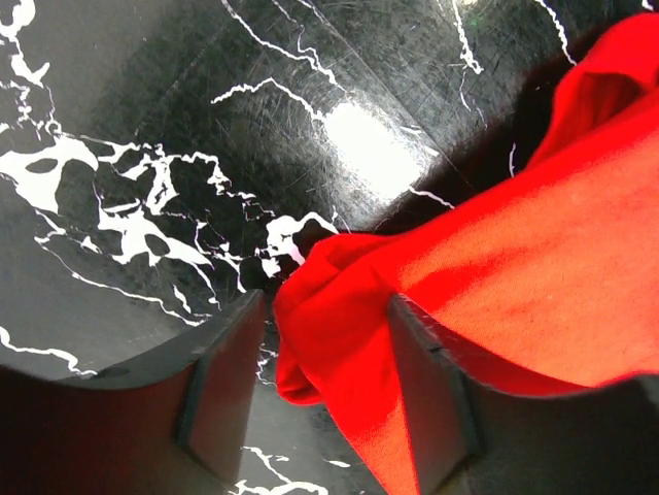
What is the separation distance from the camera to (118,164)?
5.22 inches

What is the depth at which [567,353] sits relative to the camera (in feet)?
0.49

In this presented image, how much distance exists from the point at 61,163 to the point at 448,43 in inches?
5.32

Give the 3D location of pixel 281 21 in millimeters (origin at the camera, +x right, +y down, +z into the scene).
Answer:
(-16, -73, 126)

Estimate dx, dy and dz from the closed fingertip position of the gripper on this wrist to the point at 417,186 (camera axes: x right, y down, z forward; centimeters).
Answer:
(3.5, -4.4, 0.3)

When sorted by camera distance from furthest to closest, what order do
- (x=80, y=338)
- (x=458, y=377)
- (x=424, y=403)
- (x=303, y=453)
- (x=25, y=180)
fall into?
(x=303, y=453), (x=80, y=338), (x=25, y=180), (x=424, y=403), (x=458, y=377)

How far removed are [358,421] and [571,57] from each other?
0.494ft

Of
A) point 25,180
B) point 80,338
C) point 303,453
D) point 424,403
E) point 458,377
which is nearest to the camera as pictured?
point 458,377

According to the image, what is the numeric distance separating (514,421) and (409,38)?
0.12m

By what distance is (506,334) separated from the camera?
0.471 feet

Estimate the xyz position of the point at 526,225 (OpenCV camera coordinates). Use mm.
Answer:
(64, -8, 131)

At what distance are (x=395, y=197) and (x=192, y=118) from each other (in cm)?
7.7

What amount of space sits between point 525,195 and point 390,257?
4.7 centimetres

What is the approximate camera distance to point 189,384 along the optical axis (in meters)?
0.08

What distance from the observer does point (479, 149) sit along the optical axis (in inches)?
5.93

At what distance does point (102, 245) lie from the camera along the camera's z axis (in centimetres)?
14.0

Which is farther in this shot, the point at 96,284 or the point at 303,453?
the point at 303,453

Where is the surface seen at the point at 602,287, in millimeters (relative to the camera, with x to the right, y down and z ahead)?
(97, 13, 141)

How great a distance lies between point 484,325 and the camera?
14.1 cm

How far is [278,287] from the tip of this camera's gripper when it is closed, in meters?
0.02

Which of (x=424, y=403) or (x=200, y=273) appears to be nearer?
(x=424, y=403)

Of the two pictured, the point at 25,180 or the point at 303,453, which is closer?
the point at 25,180

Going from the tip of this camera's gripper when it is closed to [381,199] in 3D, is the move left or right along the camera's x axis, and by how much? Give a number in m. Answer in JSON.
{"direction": "right", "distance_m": 0.021}

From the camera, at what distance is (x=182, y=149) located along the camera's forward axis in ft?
0.44

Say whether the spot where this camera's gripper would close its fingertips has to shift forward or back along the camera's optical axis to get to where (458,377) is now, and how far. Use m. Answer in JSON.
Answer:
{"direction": "back", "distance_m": 0.074}

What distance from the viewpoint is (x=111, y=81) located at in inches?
4.88

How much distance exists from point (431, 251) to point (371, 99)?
0.184 feet
